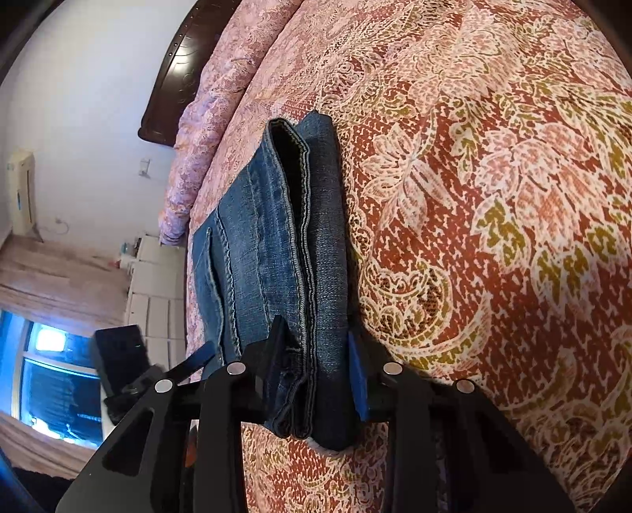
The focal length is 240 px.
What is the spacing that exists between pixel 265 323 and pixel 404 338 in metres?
0.076

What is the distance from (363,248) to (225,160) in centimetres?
47.8

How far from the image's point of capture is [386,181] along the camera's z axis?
4.18 inches

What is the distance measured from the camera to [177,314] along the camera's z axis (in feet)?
5.225

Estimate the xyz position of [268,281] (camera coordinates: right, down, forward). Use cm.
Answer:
(-2.5, 0.9, 12.8)

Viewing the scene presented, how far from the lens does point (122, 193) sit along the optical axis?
1.601 metres

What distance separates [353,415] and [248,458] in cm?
14.9

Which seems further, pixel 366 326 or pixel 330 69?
pixel 330 69

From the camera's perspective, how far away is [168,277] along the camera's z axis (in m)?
1.768

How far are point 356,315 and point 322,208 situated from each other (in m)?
0.055

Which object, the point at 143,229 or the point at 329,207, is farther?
the point at 143,229

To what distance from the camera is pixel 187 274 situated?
2.128 ft

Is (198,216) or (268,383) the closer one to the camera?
(268,383)

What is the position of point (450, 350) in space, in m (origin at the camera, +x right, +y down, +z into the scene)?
(0.045, 0.029, 0.070)

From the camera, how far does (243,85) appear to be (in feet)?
1.920

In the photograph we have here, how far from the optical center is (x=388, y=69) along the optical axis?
0.110 m

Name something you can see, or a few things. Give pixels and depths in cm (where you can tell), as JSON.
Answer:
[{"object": "jeans", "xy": [269, 237], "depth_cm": 12.8}, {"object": "window", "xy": [55, 375]}, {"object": "dark headboard", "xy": [178, 71]}]

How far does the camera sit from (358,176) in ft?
0.397
